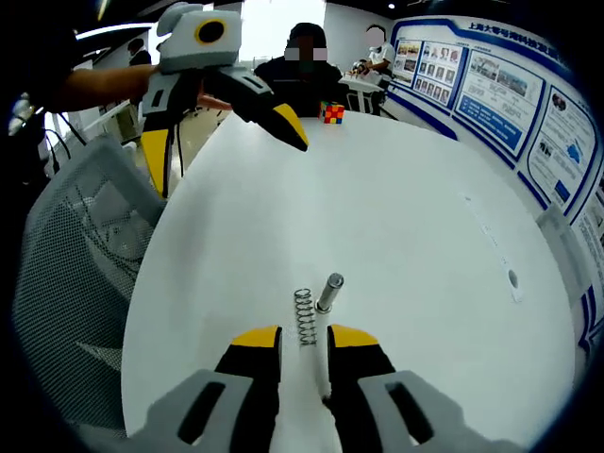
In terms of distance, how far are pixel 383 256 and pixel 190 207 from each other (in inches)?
10.51

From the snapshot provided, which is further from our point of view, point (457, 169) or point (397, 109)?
point (397, 109)

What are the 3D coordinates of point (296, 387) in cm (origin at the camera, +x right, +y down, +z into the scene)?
(-0.7, 12.9, 13.0)

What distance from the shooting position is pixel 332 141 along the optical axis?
416 mm

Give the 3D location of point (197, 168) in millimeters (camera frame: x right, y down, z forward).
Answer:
(-196, -118, 312)

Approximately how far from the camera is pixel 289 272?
0.663 feet

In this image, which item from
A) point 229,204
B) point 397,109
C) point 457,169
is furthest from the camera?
point 397,109

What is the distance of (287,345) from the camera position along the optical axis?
0.505 feet

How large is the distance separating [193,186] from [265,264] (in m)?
0.19

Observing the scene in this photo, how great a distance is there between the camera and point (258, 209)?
0.25m

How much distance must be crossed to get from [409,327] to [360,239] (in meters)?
0.12

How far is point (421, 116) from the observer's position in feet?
7.94

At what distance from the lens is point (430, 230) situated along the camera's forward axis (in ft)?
0.86

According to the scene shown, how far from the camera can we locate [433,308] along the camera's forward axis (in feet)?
0.60

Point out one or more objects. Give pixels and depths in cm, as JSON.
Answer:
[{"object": "spring", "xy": [303, 316], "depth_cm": 17.0}, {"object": "pin", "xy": [329, 291], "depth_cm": 14.1}]

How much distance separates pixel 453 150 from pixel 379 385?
0.83 meters

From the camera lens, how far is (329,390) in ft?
0.42

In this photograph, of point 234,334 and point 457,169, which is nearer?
point 234,334
